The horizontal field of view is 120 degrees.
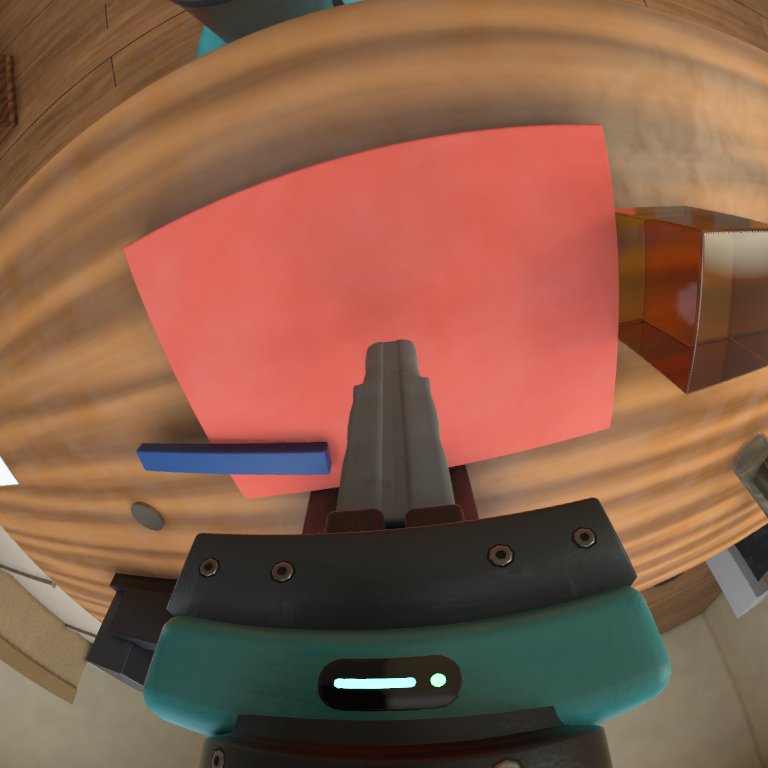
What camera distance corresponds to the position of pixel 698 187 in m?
0.160

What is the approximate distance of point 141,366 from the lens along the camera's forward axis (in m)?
0.229

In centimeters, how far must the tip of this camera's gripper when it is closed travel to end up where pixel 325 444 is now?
8.8

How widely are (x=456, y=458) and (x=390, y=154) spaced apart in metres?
0.187

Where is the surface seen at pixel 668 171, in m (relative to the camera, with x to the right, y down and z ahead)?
(0.186, -0.139, 0.159)

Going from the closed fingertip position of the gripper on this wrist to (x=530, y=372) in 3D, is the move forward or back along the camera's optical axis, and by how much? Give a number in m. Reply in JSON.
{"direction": "forward", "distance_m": 0.039}

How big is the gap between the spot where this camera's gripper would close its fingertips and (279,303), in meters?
0.070

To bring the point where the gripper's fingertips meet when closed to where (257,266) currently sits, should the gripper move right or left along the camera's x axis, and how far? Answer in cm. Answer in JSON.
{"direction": "left", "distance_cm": 7.0}

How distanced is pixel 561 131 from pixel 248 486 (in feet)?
0.992

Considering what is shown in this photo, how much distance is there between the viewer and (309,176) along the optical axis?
156 millimetres

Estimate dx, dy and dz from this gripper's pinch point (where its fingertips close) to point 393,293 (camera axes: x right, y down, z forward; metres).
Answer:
(0.001, -0.035, 0.017)

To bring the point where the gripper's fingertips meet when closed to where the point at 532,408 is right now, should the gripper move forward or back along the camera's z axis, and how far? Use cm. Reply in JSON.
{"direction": "forward", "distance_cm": 5.1}

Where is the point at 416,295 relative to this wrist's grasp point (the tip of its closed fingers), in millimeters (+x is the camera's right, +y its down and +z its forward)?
(13, -34, 18)

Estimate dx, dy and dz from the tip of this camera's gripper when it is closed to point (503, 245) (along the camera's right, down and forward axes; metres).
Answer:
(0.057, -0.059, 0.004)

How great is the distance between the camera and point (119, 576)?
15.14 inches

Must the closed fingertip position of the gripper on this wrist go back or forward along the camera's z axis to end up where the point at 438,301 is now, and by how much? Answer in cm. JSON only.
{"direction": "forward", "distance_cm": 1.9}

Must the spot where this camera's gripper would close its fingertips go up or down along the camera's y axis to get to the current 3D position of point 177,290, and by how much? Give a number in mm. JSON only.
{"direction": "up", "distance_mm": 41}

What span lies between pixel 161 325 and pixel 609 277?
0.874ft

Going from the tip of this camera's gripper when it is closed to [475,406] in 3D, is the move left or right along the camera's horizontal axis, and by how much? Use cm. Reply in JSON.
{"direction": "right", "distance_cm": 5.2}

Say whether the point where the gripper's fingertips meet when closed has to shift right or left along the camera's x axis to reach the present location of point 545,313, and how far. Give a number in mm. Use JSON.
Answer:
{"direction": "right", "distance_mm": 87}
